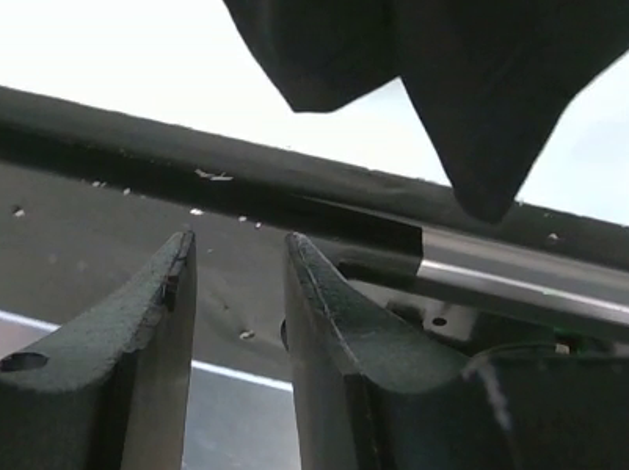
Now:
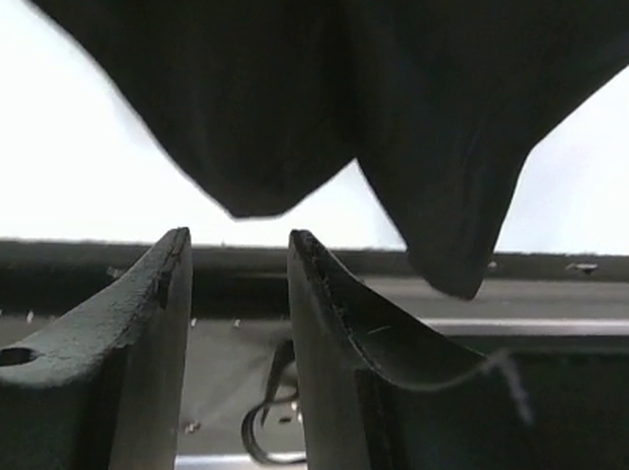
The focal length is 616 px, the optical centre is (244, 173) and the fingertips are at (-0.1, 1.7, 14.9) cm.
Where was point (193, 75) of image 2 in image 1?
out of view
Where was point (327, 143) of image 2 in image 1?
[377, 52]
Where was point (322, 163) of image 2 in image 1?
[371, 70]
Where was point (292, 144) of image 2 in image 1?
[347, 41]
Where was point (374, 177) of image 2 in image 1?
[415, 99]
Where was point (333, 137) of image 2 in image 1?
[383, 47]
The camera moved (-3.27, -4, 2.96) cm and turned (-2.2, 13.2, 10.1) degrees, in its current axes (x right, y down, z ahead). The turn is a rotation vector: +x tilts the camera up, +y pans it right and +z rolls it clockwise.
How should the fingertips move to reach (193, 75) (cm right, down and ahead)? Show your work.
In image 1: out of view, so can't triangulate
Depth ≈ 14.3 cm
Right of the camera = (x - centre x) * depth / focal length = (193 - 244) * 14.3 / 616 = -1.2 cm
Down from the camera = (y - centre y) * depth / focal length = (75 - 173) * 14.3 / 616 = -2.3 cm
Offset = (right, down, depth) - fingertips = (-1.2, -2.3, 14.3) - (-0.1, 1.7, 14.9) = (-1.1, -4.0, -0.6) cm
Between the fingers? no
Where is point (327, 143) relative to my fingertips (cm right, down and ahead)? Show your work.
In image 1: (377, 52)
Lens distortion: small
Corrected for the turn = (377, 52) rotated by (2.2, -13.2, -10.1) degrees = (209, 21)
Shift in y = 21 - 143 = -122 px
Pixels from centre = 21 - 173 = -152 px
Depth = (focal length * move down - pixels from centre * move ahead) / shift = (616 * (-4) - (-152) * 2.96) / (-122) = (-2464 - (-449.92)) / (-122) = -2014.08 / (-122) = 16.5 cm
Right of the camera = (x - centre x) * depth / focal length = (327 - 244) * 16.5 / 616 = 2.2 cm
Down from the camera = (y - centre y) * depth / focal length = (143 - 173) * 16.5 / 616 = -0.8 cm
Offset = (right, down, depth) - fingertips = (2.2, -0.8, 16.5) - (-0.1, 1.7, 14.9) = (2.3, -2.5, 1.6) cm
Between the fingers? no
